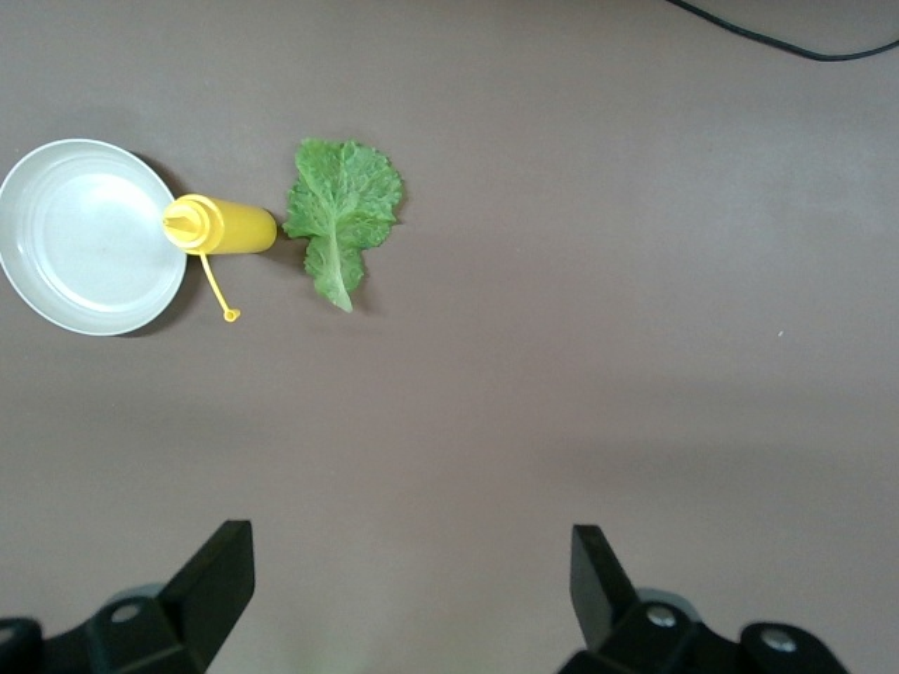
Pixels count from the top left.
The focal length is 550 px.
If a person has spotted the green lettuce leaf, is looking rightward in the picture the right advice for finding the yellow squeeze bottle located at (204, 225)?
no
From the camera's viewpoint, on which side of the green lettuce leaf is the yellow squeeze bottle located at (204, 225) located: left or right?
left
